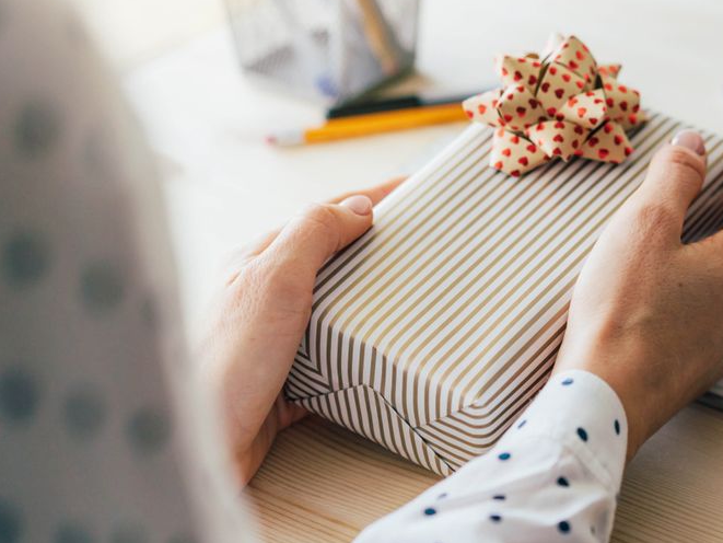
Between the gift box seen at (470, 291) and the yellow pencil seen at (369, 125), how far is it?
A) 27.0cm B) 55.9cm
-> A
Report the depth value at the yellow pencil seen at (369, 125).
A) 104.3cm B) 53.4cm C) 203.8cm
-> A
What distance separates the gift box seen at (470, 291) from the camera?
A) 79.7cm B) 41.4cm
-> A
